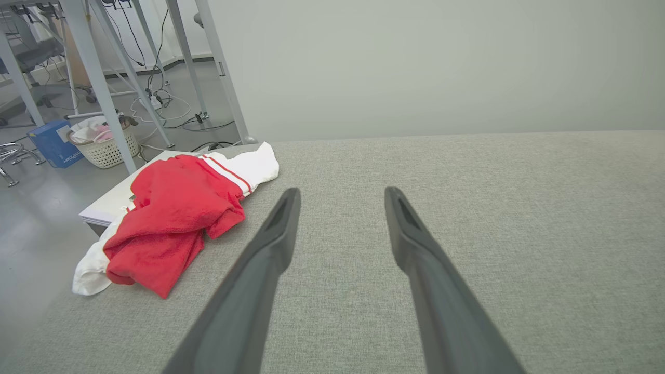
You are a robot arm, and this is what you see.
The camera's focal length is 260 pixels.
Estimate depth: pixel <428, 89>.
roughly 24.2 inches

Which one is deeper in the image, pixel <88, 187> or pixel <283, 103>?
pixel <88, 187>

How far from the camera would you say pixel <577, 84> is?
roughly 22.3 inches

